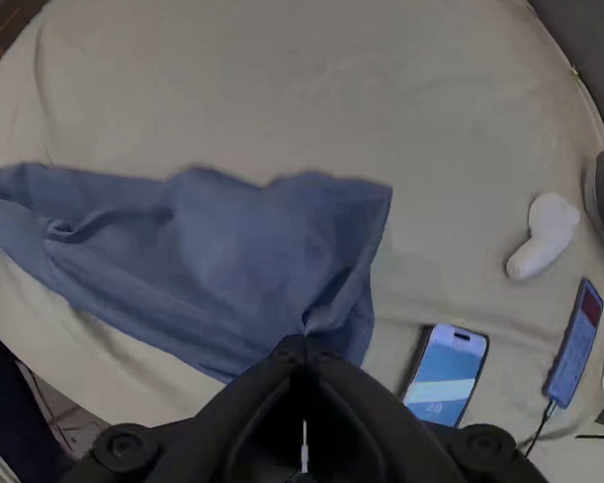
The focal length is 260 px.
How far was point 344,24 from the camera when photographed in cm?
28.3

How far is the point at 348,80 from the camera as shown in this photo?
0.852 ft

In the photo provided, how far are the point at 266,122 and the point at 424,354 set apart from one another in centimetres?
26.8

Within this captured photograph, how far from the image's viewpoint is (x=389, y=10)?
29.4cm

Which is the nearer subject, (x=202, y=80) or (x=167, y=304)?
(x=167, y=304)

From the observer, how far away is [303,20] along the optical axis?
28.5 centimetres

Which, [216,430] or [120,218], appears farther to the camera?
[120,218]

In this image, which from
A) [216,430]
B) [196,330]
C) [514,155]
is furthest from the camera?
[514,155]

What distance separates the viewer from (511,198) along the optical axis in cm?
23.2

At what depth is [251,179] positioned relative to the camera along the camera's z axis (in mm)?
235

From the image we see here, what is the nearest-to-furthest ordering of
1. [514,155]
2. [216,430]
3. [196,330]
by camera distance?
[216,430] < [196,330] < [514,155]

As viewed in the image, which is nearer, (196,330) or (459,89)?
(196,330)

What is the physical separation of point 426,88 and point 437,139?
0.254 ft

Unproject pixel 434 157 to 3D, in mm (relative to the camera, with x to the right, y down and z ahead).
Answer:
(137, -86, 240)

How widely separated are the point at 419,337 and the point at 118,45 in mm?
607

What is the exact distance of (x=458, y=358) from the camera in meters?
0.198

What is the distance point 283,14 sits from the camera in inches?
11.39

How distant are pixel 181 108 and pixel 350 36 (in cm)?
24.0

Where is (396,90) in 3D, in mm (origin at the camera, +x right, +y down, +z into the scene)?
(109, -174, 257)

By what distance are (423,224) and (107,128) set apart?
386 mm

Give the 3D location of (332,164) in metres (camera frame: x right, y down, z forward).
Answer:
(0.028, -0.073, 0.237)

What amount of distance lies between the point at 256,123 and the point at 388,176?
14.4 centimetres

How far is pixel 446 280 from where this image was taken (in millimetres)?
217
